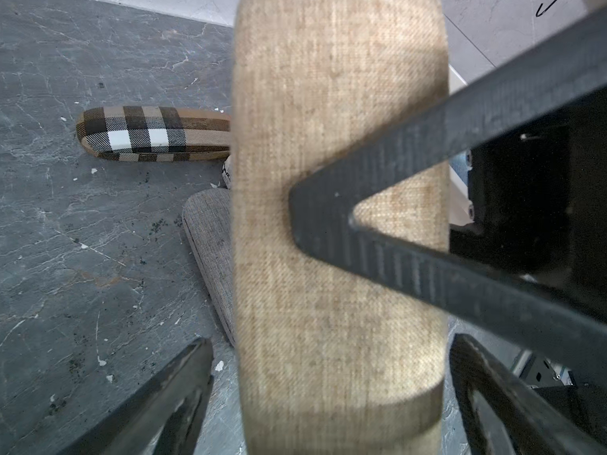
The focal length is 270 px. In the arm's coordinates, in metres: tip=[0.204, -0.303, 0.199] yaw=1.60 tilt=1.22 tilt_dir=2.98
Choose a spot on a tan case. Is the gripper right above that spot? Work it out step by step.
Tan case: at (334, 328)
Spot straight below the gripper: (333, 356)
Error right in the picture ≈ -0.015 m
Error up in the picture ≈ -0.002 m
Picture right, in the arm's axes = (cos(yaw), sin(yaw)) = (cos(1.60), sin(1.60)) = (-0.029, 1.000)
Picture up, in the arm's axes = (-sin(yaw), cos(yaw)) = (-1.000, -0.029)
Move = error right × picture right + error up × picture up = -0.015 × (-0.029, 1.000) + (-0.002) × (-1.000, -0.029) = (0.002, -0.015) m
Goal = tip + move = (0.204, -0.303) + (0.002, -0.015) = (0.206, -0.318) m
Length of the move = √(0.002² + (-0.015)²) = 0.015 m
Lined up (within 0.02 m)? 0.015 < 0.02, so yes
